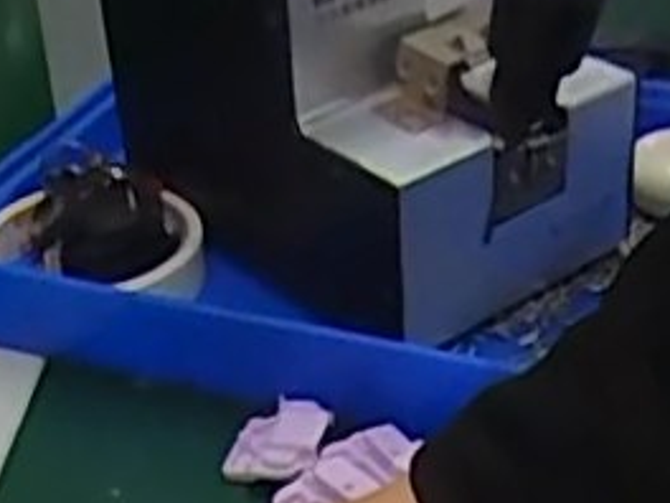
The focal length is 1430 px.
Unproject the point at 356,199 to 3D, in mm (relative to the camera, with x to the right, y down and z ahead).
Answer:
(8, -18, 500)

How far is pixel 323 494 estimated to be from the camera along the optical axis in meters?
0.466

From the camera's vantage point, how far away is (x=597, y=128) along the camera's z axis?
53.2 centimetres

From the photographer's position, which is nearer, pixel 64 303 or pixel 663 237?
pixel 663 237

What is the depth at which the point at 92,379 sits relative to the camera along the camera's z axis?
21.02 inches

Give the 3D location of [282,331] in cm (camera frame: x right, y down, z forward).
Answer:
(-1.8, 2.7, 48.9)

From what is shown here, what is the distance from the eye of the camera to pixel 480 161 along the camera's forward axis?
1.635ft

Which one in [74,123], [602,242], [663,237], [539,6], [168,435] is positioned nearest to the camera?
[663,237]

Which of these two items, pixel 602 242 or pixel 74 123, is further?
pixel 74 123

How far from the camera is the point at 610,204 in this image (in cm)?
55.4

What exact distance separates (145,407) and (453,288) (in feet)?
0.391

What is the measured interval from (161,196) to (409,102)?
0.126 metres

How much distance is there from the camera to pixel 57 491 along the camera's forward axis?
19.07 inches

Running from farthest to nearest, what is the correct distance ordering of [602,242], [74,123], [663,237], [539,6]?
1. [74,123]
2. [602,242]
3. [539,6]
4. [663,237]

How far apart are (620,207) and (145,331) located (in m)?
0.191

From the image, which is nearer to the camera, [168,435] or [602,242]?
[168,435]

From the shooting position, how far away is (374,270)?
1.663 ft

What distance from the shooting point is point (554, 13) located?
1.385 ft

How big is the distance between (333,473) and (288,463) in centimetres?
1.6

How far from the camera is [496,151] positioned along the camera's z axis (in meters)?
0.500

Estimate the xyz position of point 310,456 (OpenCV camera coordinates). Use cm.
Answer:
(-0.8, 6.8, 47.5)

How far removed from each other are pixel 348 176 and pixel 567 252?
100 millimetres
